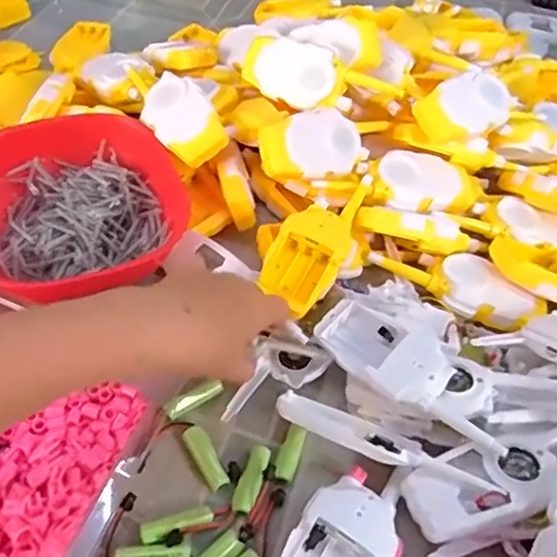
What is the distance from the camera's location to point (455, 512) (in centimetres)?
43.7

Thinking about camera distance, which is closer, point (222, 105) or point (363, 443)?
point (363, 443)

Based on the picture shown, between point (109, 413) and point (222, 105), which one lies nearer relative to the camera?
point (109, 413)

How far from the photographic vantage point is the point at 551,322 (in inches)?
21.19

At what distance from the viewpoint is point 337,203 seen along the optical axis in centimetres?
59.7

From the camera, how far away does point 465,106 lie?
0.605m

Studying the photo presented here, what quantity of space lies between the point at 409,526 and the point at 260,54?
1.461ft

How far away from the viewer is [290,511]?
45.9cm

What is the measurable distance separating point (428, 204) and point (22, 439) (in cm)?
42.4

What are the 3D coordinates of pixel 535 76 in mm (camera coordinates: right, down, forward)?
(322, -255, 763)

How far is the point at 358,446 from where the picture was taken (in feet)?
1.487

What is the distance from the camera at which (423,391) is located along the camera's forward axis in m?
0.466

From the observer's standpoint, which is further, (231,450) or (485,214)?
(485,214)

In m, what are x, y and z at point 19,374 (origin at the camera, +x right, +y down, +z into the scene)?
(-0.143, 0.053, 0.325)

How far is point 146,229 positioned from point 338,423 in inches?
10.14

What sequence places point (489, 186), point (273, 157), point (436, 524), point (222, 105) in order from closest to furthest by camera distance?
point (436, 524)
point (273, 157)
point (222, 105)
point (489, 186)

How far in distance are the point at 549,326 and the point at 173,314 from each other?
13.26 inches

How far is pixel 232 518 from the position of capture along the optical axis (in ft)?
1.457

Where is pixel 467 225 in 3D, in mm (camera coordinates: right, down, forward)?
(192, -55, 624)

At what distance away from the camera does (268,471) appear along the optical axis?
0.454m

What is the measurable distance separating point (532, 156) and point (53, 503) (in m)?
0.590

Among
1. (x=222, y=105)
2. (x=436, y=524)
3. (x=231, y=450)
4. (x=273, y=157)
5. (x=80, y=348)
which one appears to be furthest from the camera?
(x=222, y=105)

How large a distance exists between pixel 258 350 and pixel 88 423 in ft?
0.483
